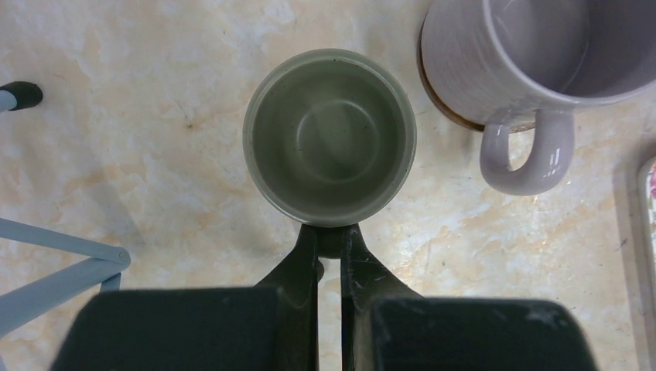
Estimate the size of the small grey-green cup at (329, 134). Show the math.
True size ~ 6.6 cm
Opposite edges: (329, 49), (329, 226)
Size in pixels = 226 - 49 = 177 px
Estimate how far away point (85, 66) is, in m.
0.251
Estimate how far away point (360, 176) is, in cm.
15.0
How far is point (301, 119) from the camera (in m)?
0.143
